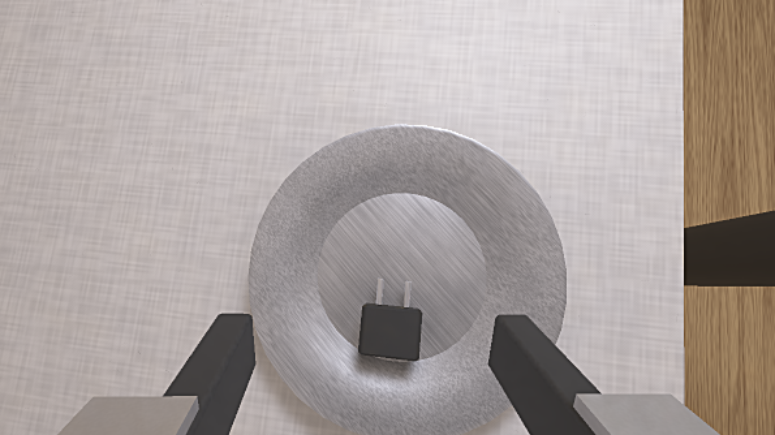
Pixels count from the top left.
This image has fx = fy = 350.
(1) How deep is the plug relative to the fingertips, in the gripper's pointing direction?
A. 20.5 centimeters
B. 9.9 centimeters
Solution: B. 9.9 centimeters
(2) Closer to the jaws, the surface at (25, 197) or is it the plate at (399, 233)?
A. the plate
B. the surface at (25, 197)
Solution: A. the plate
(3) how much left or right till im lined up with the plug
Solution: Right: 2.0 centimeters
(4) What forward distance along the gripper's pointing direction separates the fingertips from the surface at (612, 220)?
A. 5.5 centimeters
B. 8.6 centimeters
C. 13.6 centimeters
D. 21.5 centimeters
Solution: C. 13.6 centimeters
